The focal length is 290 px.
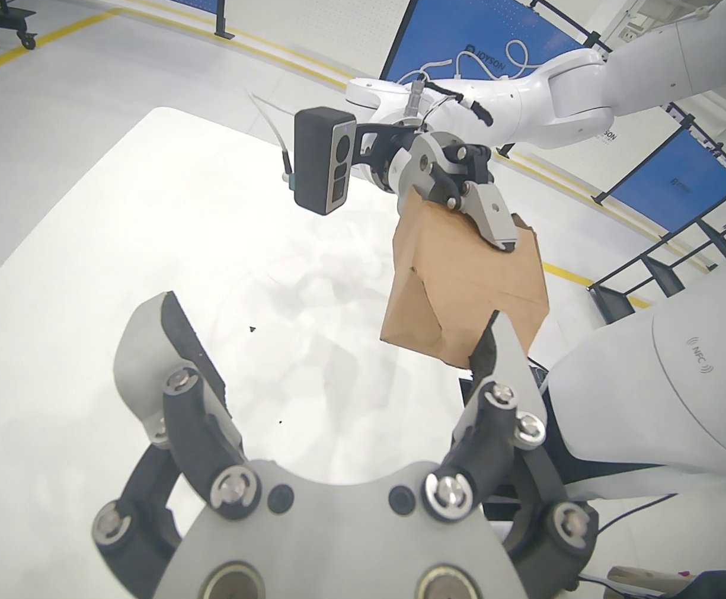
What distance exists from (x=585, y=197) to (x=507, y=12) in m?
2.07

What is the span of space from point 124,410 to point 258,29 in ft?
10.41

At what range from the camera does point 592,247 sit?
252.0cm

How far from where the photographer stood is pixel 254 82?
195.6 centimetres

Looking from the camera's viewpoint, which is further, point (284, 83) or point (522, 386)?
point (284, 83)

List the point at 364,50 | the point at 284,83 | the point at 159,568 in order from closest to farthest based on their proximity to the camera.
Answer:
1. the point at 159,568
2. the point at 284,83
3. the point at 364,50

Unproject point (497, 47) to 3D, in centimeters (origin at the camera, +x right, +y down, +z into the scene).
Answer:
(110.6, -206.2, 225.0)

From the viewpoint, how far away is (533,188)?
276.8 cm

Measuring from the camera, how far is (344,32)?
2.23 m

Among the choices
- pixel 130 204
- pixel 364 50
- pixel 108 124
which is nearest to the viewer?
pixel 130 204

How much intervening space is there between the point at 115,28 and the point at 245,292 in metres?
2.88

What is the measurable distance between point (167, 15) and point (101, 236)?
3122mm

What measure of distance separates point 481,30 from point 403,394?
3.02 metres

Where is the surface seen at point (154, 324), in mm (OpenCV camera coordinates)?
(-62, 8, 80)

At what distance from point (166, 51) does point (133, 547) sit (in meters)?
2.81

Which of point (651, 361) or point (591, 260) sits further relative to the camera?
point (591, 260)

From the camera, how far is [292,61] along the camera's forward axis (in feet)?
7.65

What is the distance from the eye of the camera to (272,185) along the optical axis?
1.653 feet

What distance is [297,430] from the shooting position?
12.03 inches

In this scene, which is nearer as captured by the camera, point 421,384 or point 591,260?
point 421,384

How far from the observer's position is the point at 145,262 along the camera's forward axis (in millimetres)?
330

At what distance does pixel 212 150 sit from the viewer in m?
0.49

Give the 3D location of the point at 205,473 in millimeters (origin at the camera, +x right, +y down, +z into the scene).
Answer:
(-34, 38, 58)
